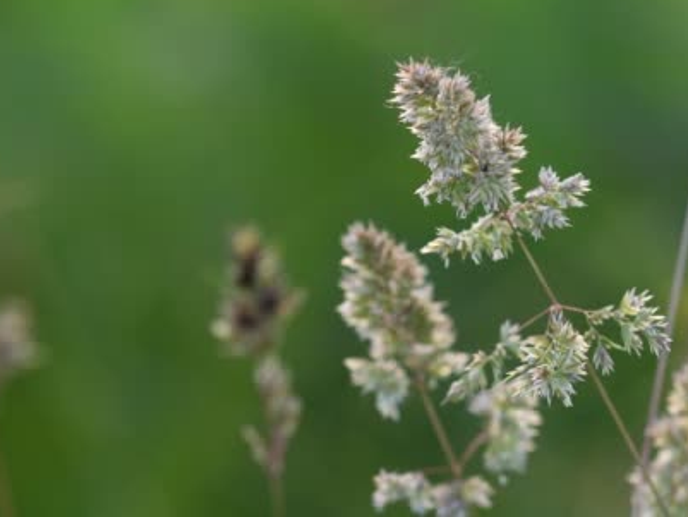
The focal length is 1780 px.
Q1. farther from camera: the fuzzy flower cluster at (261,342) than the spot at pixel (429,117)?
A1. Yes.

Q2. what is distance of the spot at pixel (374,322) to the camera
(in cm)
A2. 26.8 centimeters.

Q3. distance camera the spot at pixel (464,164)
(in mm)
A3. 253 millimeters.

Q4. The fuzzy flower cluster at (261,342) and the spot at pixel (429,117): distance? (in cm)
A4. 8.5 centimeters.

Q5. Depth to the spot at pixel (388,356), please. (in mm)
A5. 269 millimeters.

